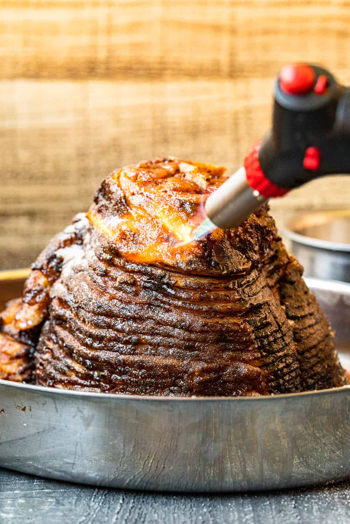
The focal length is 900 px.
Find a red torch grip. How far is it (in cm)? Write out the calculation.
Pixel: (260, 175)
Edge pixels: (248, 152), (272, 196)
Span in pixels = sqrt((272 - 248)**2 + (196 - 152)**2) = 50 px
Physical span ~ 3.2 cm
Distance from the camera = focal length * physical span / span in pixels = 900 * 3.2 / 50 = 57.6 cm
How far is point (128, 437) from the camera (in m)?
0.679
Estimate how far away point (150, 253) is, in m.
0.776
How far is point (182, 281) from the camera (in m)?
0.765
